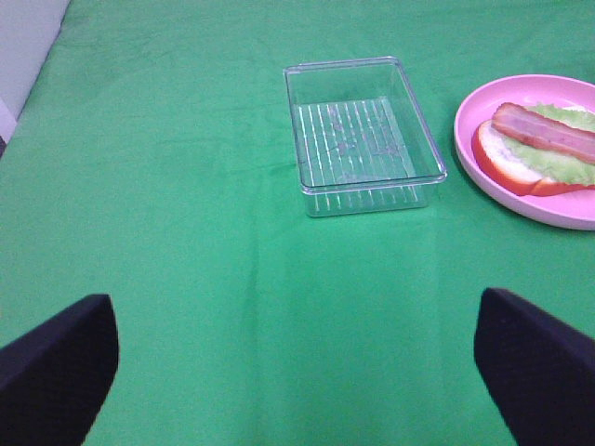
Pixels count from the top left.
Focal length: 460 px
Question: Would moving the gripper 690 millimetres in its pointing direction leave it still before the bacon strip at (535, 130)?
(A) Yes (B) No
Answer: B

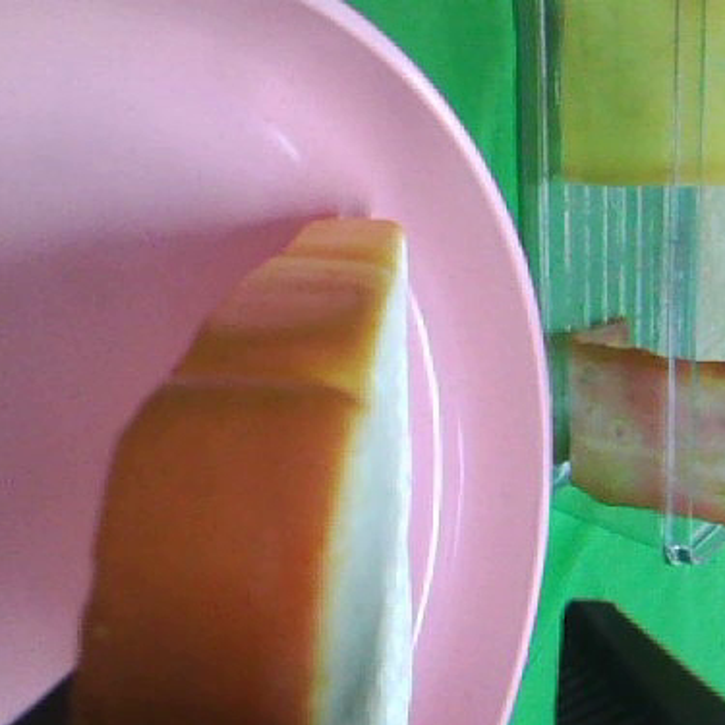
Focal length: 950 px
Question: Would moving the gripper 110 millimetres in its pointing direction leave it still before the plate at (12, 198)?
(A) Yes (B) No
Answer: B

